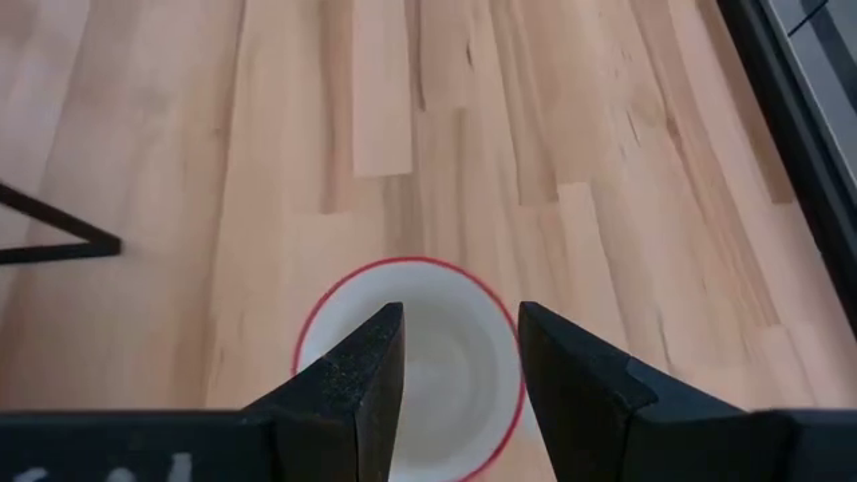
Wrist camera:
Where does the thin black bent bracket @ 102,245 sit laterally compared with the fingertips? 23.4 cm left
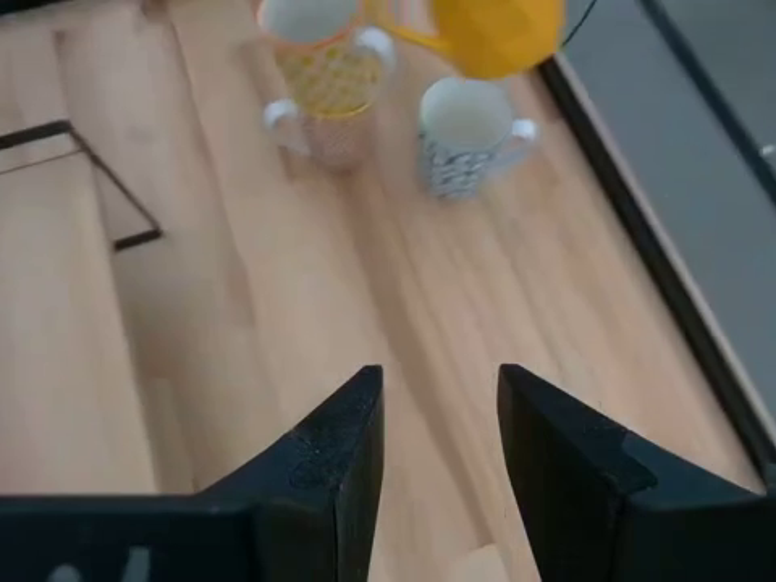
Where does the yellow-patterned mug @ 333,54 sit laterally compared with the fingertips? 6.1 cm left
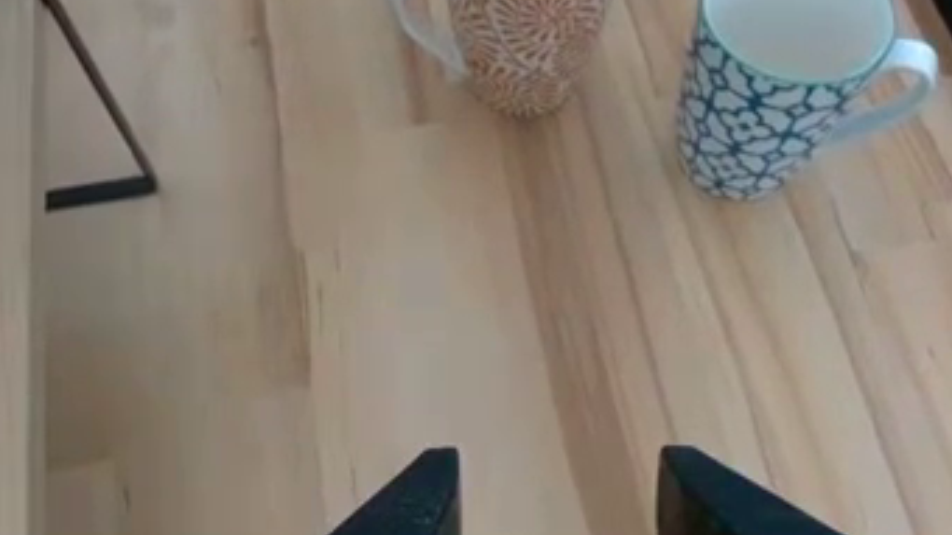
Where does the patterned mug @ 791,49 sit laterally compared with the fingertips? 12.7 cm right
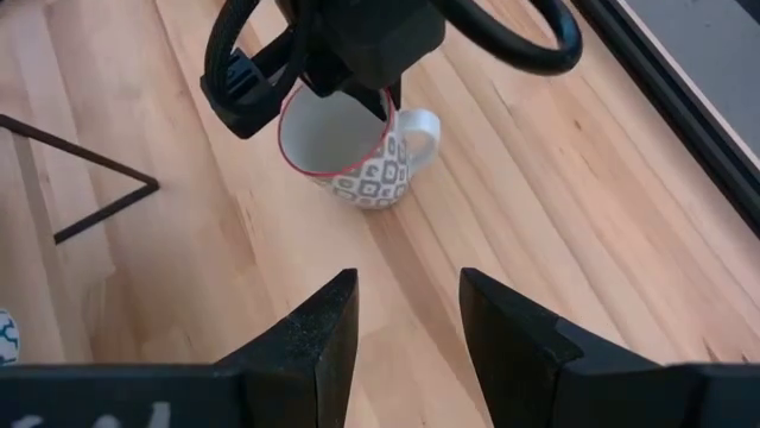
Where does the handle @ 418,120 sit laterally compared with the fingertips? 1.8 cm right
